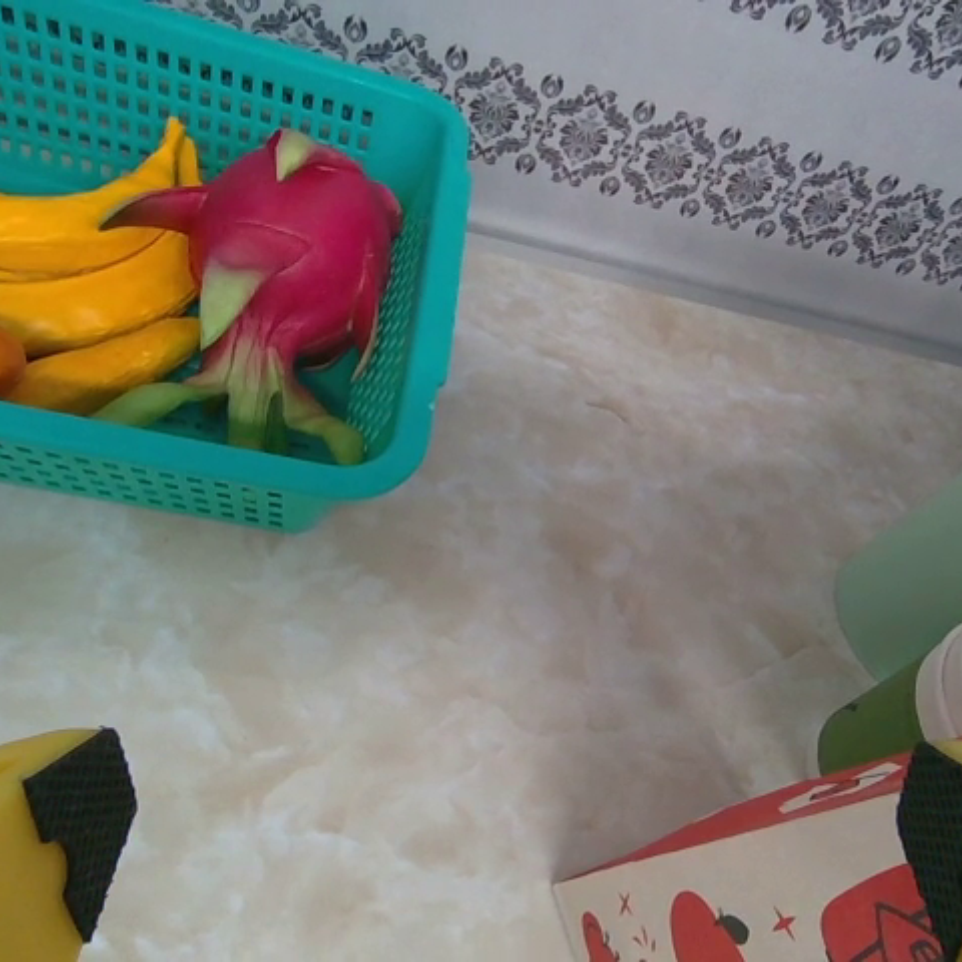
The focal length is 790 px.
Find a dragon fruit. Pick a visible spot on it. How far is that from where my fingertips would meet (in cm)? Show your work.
Where the fingertips would meet: at (516, 775), depth ≈ 9.4 cm
Dragon fruit: at (293, 231), depth ≈ 35.0 cm
Ahead = object depth − fingertip depth = 35.0 − 9.4 = 25.6 cm
Right of the fingertips ≈ -9.7 cm
Down from the fingertips ≈ -14.8 cm
Straight-line distance = √(ahead² + right² + down²) = √(25.6² + (-9.7)² + (-14.8)²) = 31.1 cm
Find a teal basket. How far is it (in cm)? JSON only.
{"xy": [13, 95], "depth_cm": 41.4}
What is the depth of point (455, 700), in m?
0.36
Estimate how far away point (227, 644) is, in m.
0.34
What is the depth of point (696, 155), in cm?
51.3
